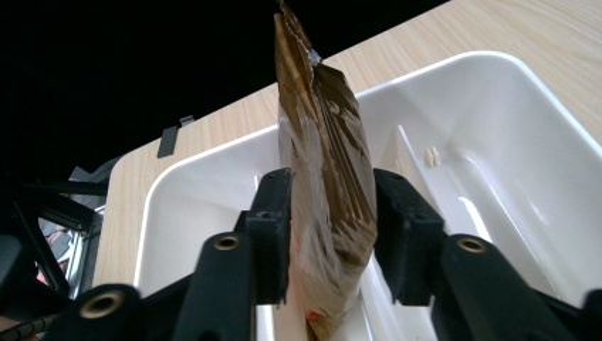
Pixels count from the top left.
### Compare the depth of the surface at (x=482, y=87) and the bag at (x=327, y=128). Which is farther?
The surface at (x=482, y=87)

### Which one is less deep in the scene, the surface at (x=242, y=141) or the surface at (x=490, y=276)?
The surface at (x=490, y=276)

### Between the surface at (x=124, y=154) and the bin at (x=499, y=142), which is further from where the shot was taken?
The surface at (x=124, y=154)

### Can you measure the bag at (x=327, y=128) to the bin at (x=499, y=142)?
17.6cm

### Estimate the camera's range to the surface at (x=430, y=148).
23.7cm

